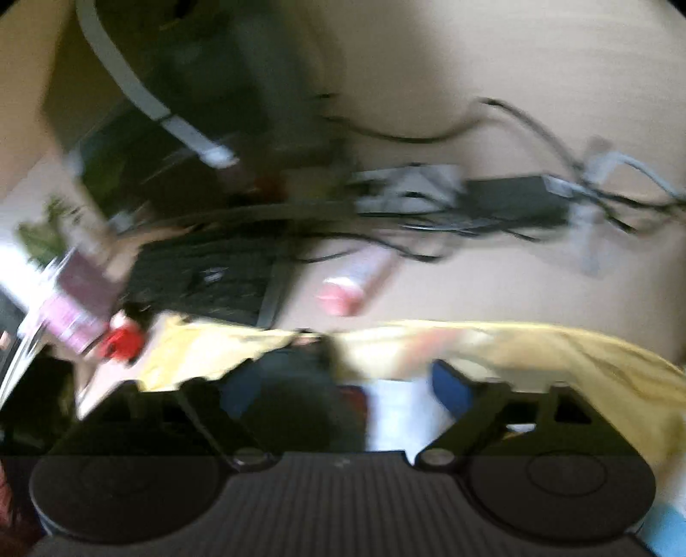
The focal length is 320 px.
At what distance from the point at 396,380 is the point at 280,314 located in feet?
0.51

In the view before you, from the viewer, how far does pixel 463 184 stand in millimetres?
308

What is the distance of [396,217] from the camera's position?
0.34 metres

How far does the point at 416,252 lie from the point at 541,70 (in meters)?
0.23

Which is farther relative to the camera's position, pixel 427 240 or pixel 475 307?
pixel 427 240

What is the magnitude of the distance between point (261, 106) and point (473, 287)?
0.23m

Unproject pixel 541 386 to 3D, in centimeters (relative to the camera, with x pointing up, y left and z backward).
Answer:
(-6.8, -13.6, -18.3)

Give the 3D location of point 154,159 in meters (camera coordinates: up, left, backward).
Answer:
(0.165, 0.244, -0.326)

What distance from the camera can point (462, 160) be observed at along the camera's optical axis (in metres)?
0.33

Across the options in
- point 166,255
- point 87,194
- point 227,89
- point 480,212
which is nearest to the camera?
point 227,89

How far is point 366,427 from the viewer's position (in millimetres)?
222

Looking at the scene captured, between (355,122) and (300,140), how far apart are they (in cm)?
16.5

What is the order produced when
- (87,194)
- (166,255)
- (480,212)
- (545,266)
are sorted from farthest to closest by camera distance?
(87,194)
(166,255)
(480,212)
(545,266)

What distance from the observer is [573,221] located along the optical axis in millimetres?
253

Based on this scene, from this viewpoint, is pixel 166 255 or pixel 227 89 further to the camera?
pixel 166 255

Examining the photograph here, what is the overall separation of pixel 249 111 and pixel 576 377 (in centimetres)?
31.8

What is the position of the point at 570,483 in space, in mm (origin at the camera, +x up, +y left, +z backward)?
(-36, -41, -39)

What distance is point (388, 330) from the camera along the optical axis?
263 millimetres

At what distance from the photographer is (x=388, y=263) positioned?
0.32 metres

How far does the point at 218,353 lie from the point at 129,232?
0.43 meters

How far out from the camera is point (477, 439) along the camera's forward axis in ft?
0.20

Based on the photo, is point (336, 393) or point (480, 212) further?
point (480, 212)

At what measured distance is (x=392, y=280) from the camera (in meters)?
0.31
